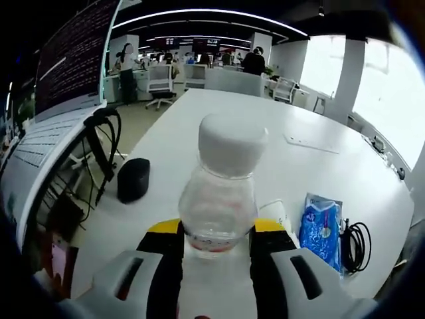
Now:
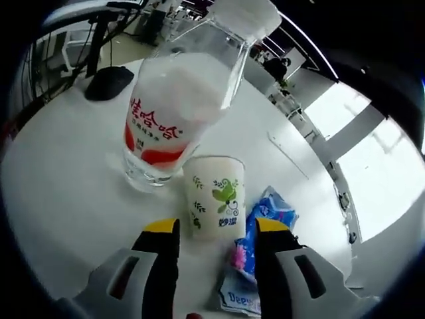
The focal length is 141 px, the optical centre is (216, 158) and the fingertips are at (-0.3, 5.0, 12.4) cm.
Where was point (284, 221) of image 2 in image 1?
[330, 217]
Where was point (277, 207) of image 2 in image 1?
[320, 208]
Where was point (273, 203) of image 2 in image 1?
[316, 207]
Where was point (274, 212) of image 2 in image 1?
[319, 214]
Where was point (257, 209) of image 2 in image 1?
[305, 219]
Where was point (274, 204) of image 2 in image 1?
[317, 207]
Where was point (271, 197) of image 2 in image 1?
[312, 203]
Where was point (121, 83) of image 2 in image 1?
[144, 176]
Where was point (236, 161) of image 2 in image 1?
[274, 204]
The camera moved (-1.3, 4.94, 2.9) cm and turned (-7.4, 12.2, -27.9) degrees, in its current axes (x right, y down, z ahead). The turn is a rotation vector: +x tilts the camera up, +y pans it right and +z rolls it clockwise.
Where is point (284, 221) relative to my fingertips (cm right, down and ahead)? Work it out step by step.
Match in image 1: (330, 217)
Lens distortion: too large to triangulate
Estimated depth ≈ 17.8 cm
Right of the camera ≈ 10.2 cm
Down from the camera ≈ 9.5 cm
Offset = (right, down, depth) − fingertips = (10.2, 9.5, 17.8) − (-0.3, 5.0, 12.4) = (10.5, 4.5, 5.4) cm
Between the fingers? no
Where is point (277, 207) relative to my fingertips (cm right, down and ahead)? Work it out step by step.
Match in image 1: (320, 208)
Lens distortion: too large to triangulate
Estimated depth ≈ 20.3 cm
Right of the camera ≈ 9.8 cm
Down from the camera ≈ 7.9 cm
Offset = (right, down, depth) − fingertips = (9.8, 7.9, 20.3) − (-0.3, 5.0, 12.4) = (10.1, 2.9, 7.9) cm
Between the fingers? no
